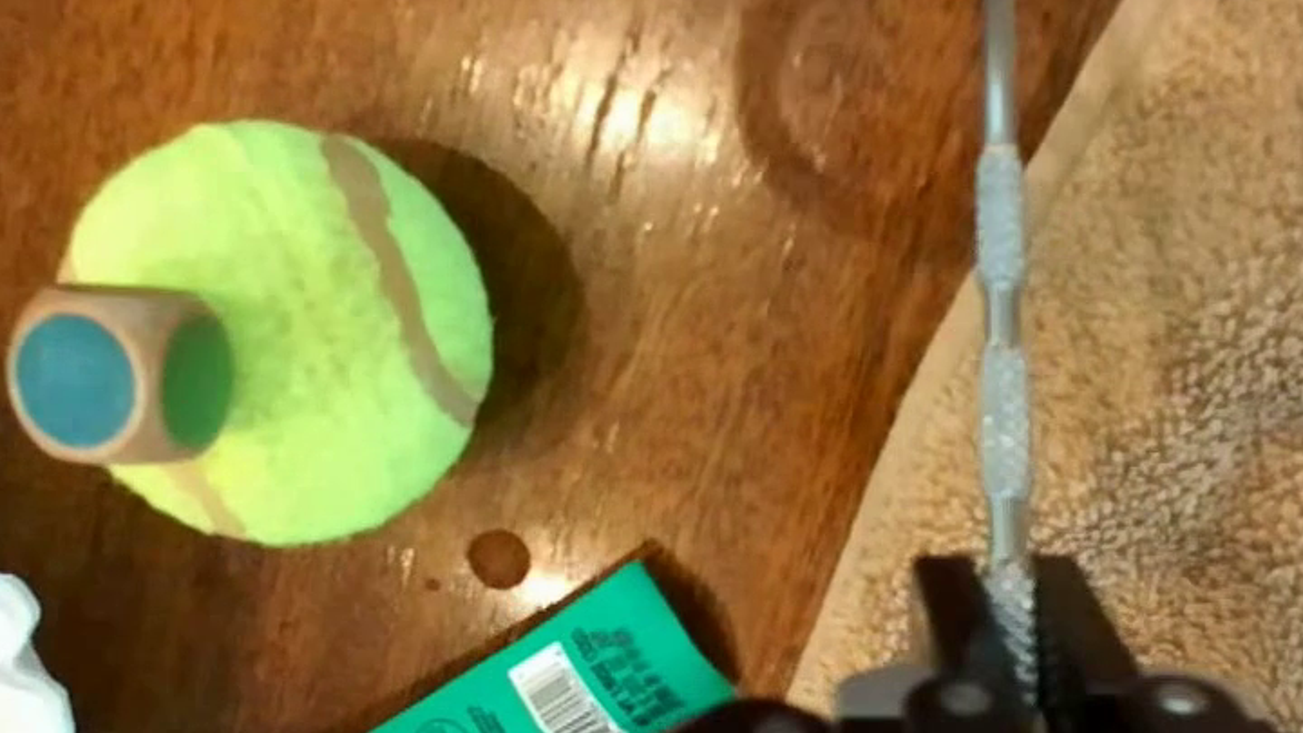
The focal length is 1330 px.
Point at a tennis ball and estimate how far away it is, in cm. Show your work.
Pixel: (268, 218)
Endpoints: (231, 123), (337, 537)
Size in pixels = √((337 − 231)² + (537 − 123)²) = 427 px
Actual size ≈ 6.1 cm
Depth = focal length × actual size ÷ size in pixels = 1330 × 6.1 ÷ 427 = 19.0 cm
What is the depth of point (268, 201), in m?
0.18
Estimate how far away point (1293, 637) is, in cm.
21.8
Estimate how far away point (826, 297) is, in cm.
22.3
